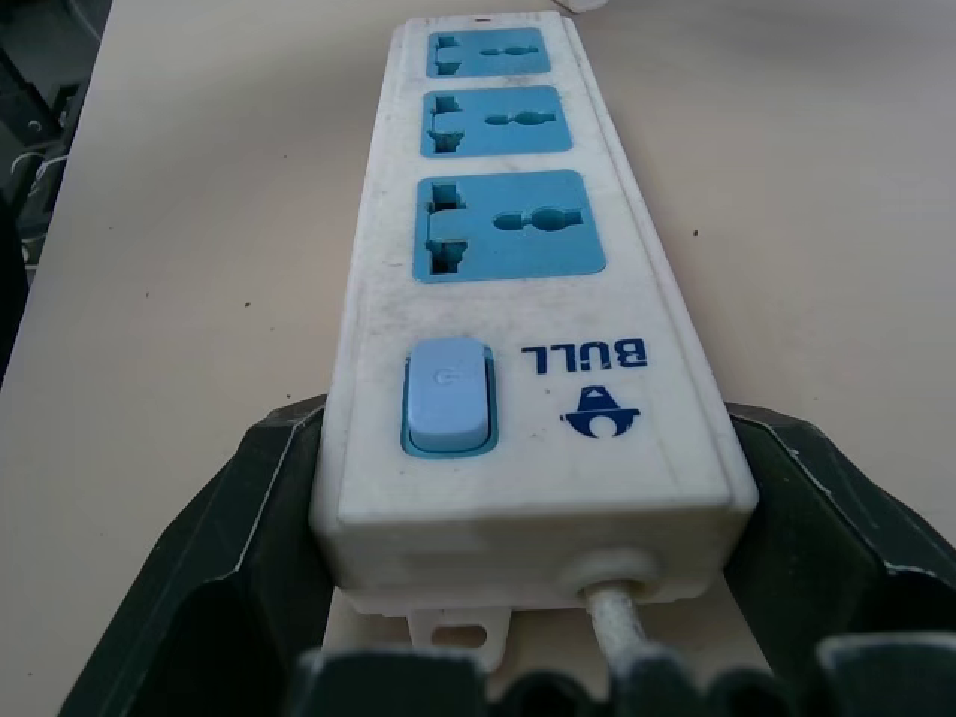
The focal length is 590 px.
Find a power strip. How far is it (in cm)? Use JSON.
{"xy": [529, 441], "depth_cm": 7.4}
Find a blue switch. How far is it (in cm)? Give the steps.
Location: (445, 392)
Opposite edges: (407, 395), (489, 395)
Size in the image = 489 - 407 = 82 px
Real size ≈ 1.1 cm
Distance from the camera = focal length * real size / size in the image = 590 * 1.1 / 82 = 7.9 cm
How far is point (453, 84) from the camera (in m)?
0.15
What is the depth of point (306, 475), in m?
0.07
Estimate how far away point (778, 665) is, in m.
0.07
